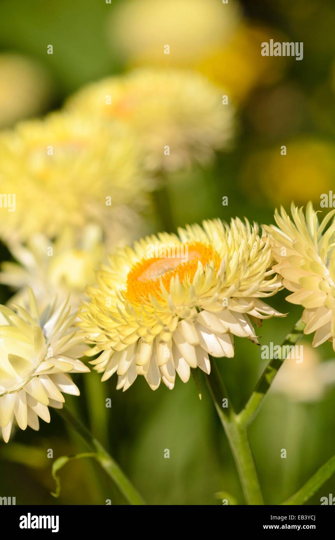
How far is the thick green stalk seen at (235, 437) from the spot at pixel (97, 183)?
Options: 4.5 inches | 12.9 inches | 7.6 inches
4.5 inches
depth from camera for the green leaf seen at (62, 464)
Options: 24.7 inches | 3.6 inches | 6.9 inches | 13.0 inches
6.9 inches
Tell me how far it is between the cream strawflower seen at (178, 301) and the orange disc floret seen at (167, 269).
0.7 inches.
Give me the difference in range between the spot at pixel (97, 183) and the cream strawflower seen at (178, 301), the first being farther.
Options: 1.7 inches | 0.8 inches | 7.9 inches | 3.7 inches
3.7 inches
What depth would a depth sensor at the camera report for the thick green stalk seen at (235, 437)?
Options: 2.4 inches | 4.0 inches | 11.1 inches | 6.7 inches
6.7 inches
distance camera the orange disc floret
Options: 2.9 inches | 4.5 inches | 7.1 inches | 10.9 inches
7.1 inches
